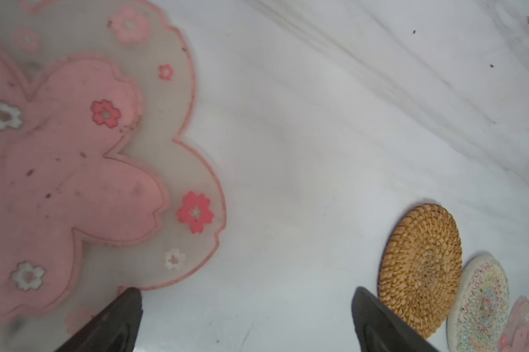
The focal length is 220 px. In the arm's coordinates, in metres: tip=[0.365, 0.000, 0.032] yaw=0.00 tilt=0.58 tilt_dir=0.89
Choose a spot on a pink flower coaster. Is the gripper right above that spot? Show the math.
Pink flower coaster: at (82, 207)
Spot straight below the gripper: (226, 277)
Gap right in the image ≈ -0.063 m
Gap up in the image ≈ 0.039 m
Image right, in the arm's axes = (cos(yaw), sin(yaw)) = (cos(0.00), sin(0.00)) = (1.000, 0.000)
Image up, in the arm's axes = (-sin(yaw), cos(yaw)) = (0.000, 1.000)
Move = gap right × image right + gap up × image up = -0.063 × (1.000, 0.000) + 0.039 × (0.000, 1.000) = (-0.063, 0.039) m
Goal = tip + move = (0.365, 0.000) + (-0.063, 0.039) = (0.302, 0.039) m
Length of the move = √((-0.063)² + 0.039²) = 0.074 m
Lined up (within 0.02 m)? 0.074 ≥ 0.02, so no
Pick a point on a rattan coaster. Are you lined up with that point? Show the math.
Rattan coaster: at (421, 261)
Spot straight below the gripper: (226, 277)
Gap right in the image ≈ 0.167 m
Gap up in the image ≈ -0.017 m, after correcting for the viewing angle (in raw pixels, the point is above the landing spot)
Image right, in the arm's axes = (cos(yaw), sin(yaw)) = (cos(0.00), sin(0.00)) = (1.000, 0.000)
Image up, in the arm's axes = (-sin(yaw), cos(yaw)) = (0.000, 1.000)
Move = gap right × image right + gap up × image up = 0.167 × (1.000, 0.000) + (-0.017) × (0.000, 1.000) = (0.167, -0.017) m
Goal = tip + move = (0.365, 0.000) + (0.167, -0.017) = (0.532, -0.017) m
Length of the move = √(0.167² + (-0.017)²) = 0.168 m
Lined up (within 0.02 m)? 0.168 ≥ 0.02, so no
